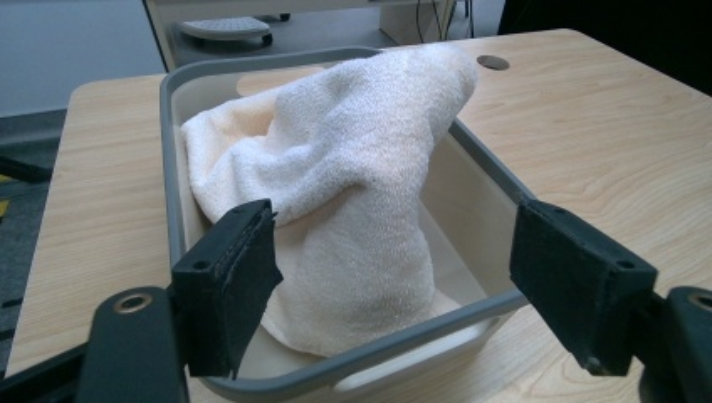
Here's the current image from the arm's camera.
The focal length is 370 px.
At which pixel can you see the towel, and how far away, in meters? (353, 160), 0.160 m
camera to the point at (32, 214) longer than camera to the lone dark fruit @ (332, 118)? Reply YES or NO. I don't see the lone dark fruit anywhere in the frame.
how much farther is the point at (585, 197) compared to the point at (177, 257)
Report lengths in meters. approx. 0.182 m
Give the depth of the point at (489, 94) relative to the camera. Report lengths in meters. approx. 0.476 m
